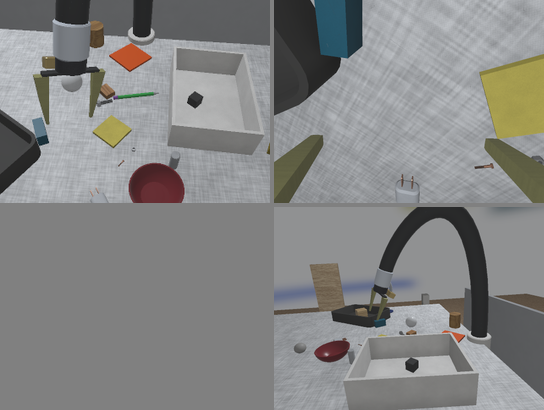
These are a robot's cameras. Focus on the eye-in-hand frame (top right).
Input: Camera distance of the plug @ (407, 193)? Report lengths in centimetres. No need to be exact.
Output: The depth is 25 centimetres.
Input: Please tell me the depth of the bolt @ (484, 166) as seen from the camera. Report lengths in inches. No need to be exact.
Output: Maybe 9 inches.
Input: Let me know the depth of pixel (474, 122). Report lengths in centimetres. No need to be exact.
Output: It's roughly 20 centimetres from the lens.
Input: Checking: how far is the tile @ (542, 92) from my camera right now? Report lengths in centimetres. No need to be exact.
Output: That's 17 centimetres.
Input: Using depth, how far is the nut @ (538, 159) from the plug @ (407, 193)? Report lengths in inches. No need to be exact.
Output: 6 inches or so.
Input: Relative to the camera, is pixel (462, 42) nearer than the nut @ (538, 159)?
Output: Yes
